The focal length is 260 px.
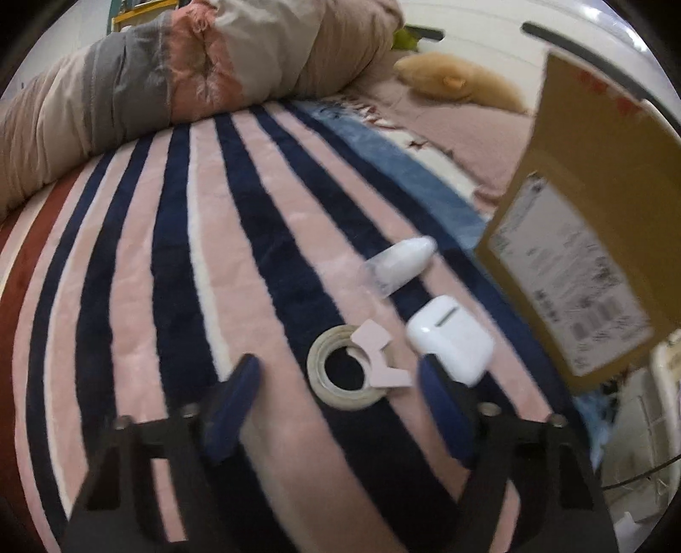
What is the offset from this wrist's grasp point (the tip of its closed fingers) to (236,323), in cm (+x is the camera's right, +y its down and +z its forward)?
(-5.5, -1.6, 0.3)

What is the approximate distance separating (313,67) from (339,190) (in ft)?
1.151

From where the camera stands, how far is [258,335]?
5.18 inches

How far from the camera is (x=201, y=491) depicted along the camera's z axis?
0.041m

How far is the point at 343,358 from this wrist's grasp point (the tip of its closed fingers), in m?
0.003

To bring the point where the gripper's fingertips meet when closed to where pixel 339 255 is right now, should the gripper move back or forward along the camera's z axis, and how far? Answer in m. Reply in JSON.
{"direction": "forward", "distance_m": 0.044}

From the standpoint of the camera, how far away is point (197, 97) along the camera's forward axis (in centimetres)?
29.4

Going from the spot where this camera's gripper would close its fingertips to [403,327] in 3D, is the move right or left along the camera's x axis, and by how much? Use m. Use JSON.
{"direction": "right", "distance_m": 0.037}

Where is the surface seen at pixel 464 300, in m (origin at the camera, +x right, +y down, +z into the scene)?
(0.087, 0.008, 0.167)

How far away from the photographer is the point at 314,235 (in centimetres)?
18.3

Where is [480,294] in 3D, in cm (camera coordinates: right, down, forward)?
(10.3, 0.5, 17.2)

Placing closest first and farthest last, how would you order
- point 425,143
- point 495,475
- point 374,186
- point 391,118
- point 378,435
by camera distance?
point 495,475, point 378,435, point 374,186, point 425,143, point 391,118

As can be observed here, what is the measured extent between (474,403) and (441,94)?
0.441 meters

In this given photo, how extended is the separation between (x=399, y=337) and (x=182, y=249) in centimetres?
15.5

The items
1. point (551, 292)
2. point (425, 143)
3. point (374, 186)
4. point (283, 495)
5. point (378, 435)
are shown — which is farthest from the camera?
point (425, 143)

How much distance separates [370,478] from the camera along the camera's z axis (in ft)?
0.312

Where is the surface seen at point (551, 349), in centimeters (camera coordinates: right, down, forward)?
(15.6, 4.5, 14.1)

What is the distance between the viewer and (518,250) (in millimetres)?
152

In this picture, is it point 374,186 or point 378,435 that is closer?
point 378,435

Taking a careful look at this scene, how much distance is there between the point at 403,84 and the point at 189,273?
49.5 centimetres

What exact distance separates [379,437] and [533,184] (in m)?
0.171

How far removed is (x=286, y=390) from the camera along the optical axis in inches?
4.59

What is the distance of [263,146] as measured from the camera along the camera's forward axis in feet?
0.899

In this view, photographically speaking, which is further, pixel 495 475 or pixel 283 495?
pixel 283 495

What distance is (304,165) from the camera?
0.813 ft

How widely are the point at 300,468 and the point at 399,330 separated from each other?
9.1 centimetres

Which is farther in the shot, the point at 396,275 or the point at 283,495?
the point at 396,275
